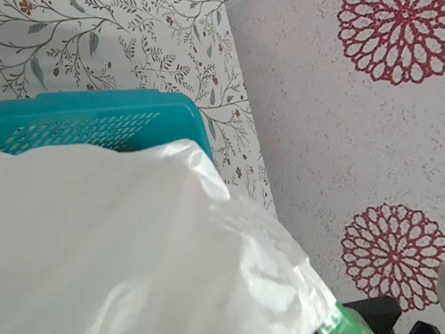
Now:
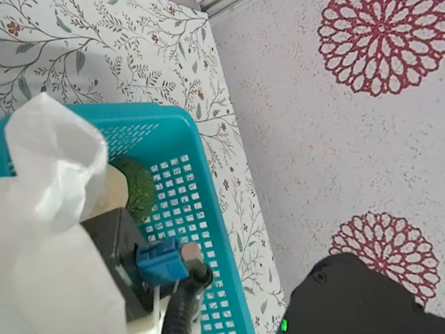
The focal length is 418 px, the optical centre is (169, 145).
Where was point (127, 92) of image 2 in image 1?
[141, 76]
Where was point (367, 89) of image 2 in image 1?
[387, 77]
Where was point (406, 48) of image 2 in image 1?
[430, 35]
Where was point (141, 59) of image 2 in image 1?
[156, 41]
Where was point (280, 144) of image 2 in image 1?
[294, 132]
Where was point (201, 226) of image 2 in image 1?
hidden
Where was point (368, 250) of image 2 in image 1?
[382, 242]
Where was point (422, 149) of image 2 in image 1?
[442, 141]
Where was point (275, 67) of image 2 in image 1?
[292, 52]
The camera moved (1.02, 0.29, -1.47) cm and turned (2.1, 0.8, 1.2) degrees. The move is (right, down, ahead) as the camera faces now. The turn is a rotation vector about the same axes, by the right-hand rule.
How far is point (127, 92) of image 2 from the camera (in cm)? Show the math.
Match in image 1: (141, 76)
Lens distortion: small, but non-square pixels can throw off triangulation
Estimated depth ≈ 56.0 cm
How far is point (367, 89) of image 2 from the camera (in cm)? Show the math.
Match in image 1: (387, 77)
Lens distortion: small
With the camera's turn undone = (387, 77) rotated by (-2.1, -0.8, -1.2) degrees = (377, 89)
Shift in x = 377 − 367 = 10 px
Pixels from centre = 377 − 169 = 208 px
Depth = (focal length × move right − pixels from centre × move ahead) ÷ shift = (418 × 1.02 − 208 × (-1.47)) ÷ 10 = (426.36 − (-305.76)) ÷ 10 = 732.12 ÷ 10 = 73.2 cm
